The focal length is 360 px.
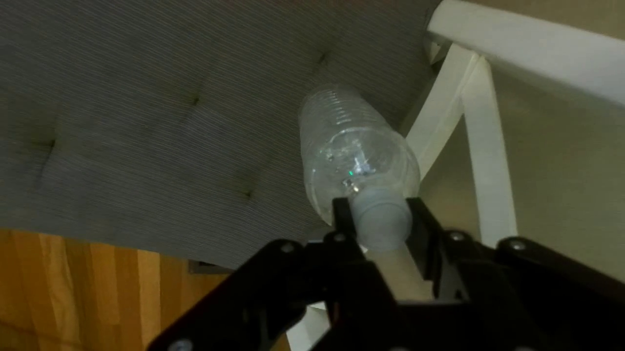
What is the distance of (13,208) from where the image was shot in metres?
0.35

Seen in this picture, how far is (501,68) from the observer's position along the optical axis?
275mm

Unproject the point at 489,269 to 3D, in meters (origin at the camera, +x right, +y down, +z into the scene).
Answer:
(0.049, 0.026, 0.100)

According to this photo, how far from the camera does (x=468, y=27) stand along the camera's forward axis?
29.5 centimetres

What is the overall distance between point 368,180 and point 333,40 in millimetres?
199

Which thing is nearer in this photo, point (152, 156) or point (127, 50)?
point (127, 50)

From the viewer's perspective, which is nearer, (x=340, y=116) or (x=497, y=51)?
(x=340, y=116)

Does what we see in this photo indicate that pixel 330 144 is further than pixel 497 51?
No

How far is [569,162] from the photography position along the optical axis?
1.419ft

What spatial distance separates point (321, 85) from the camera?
0.35 metres

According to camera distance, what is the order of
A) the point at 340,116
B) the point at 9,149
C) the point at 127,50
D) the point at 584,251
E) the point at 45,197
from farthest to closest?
1. the point at 584,251
2. the point at 45,197
3. the point at 9,149
4. the point at 127,50
5. the point at 340,116

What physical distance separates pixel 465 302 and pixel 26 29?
1.190 ft

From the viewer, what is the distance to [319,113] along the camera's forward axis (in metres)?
0.25

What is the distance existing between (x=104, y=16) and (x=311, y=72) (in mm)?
177

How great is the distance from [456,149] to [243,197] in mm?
246

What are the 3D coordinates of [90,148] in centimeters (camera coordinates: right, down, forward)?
(-21.4, -2.7, 34.1)

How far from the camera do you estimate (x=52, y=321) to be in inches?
41.12

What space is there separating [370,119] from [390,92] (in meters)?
0.17

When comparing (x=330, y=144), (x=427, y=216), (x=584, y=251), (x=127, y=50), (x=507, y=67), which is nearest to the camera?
(x=427, y=216)

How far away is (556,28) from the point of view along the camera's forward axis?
23.2 centimetres

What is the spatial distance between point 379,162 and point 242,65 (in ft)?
0.65

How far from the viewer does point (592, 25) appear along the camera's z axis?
0.41 metres

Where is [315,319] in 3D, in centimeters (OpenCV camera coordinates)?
(0.1, 15.3, 38.4)
